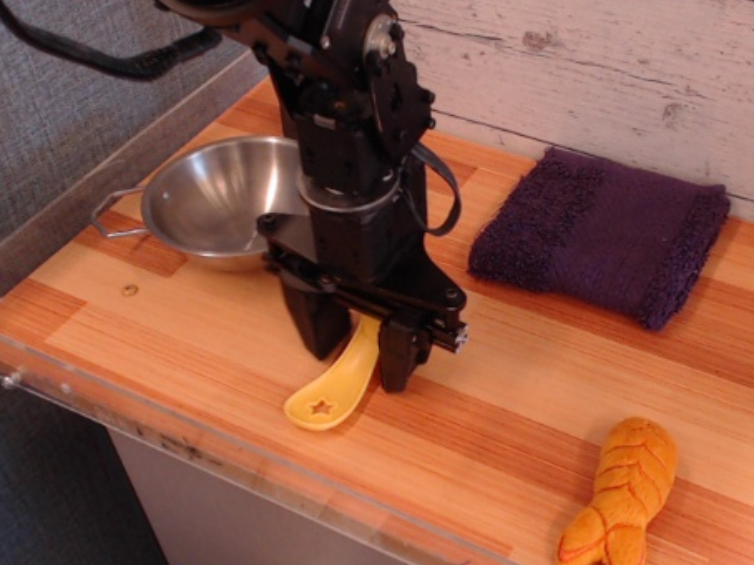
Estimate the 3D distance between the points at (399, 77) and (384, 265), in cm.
9.0
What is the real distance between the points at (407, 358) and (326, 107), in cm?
11.6
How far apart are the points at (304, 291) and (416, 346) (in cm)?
5.4
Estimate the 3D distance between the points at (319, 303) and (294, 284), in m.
0.019
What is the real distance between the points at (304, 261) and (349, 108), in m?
0.095
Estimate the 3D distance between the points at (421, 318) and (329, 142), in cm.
9.1
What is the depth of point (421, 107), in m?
0.383
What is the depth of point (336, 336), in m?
0.481
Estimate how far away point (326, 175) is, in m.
0.382
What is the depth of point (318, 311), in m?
0.456
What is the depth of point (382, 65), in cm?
34.3
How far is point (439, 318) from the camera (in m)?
0.430
